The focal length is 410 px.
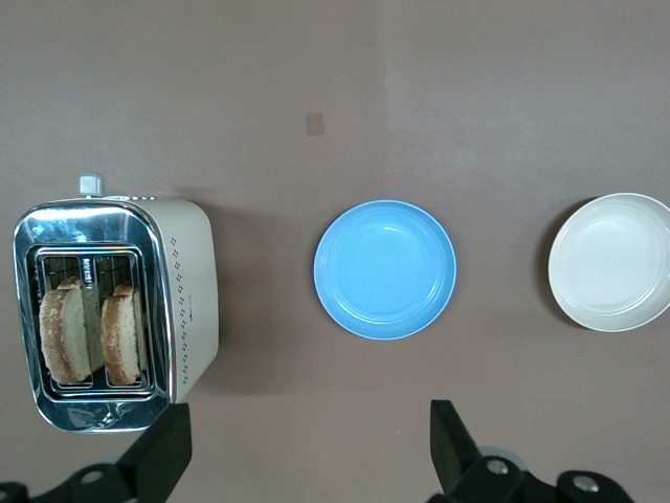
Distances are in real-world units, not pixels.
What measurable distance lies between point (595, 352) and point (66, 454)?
32.66 inches

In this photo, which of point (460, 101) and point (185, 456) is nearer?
point (185, 456)

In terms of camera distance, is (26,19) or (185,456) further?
(26,19)

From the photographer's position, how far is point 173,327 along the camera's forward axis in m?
0.425

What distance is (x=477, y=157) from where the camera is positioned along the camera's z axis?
565 millimetres

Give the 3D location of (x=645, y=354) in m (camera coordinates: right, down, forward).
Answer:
(0.463, 0.149, 0.606)

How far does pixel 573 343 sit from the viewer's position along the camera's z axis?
0.604m

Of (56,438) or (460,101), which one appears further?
(56,438)

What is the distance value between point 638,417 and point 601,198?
350 millimetres

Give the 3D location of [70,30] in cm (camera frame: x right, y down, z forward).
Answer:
(-35.9, -30.2, 54.0)

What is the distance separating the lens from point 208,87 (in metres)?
0.551

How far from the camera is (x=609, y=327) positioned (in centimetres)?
58.1

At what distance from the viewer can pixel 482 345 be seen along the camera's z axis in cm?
60.4

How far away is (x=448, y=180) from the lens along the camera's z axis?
1.870 feet

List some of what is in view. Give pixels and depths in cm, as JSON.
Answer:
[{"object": "bread slice", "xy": [66, 330], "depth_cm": 37.9}]

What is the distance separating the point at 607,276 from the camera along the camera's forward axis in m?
0.574

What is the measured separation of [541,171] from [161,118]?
1.756ft

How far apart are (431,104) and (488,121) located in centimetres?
8.2
